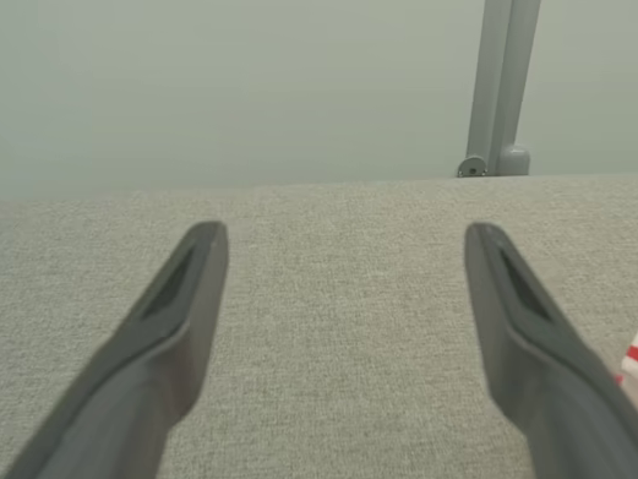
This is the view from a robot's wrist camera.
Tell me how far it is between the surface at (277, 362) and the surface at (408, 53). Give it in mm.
488
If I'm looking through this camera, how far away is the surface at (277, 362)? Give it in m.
0.258
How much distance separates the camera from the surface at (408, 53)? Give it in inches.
25.7
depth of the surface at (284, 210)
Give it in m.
0.378
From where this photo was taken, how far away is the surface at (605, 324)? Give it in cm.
27.3
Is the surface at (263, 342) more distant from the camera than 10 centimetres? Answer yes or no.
Yes
